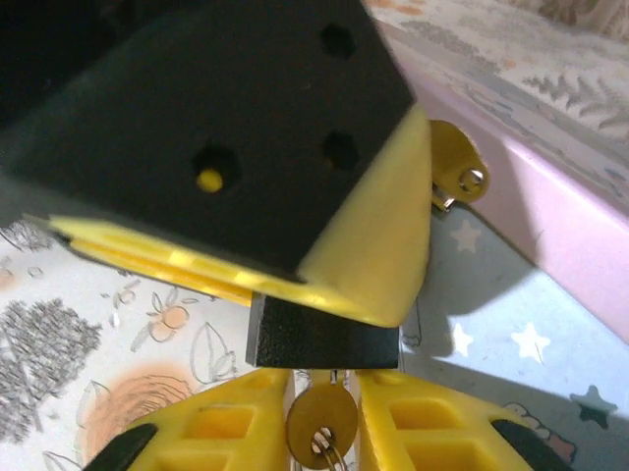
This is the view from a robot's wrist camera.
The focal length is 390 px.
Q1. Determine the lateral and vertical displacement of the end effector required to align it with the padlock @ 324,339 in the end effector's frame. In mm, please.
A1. 0 right, then 24 up

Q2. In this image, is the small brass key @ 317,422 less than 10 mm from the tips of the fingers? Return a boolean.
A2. false

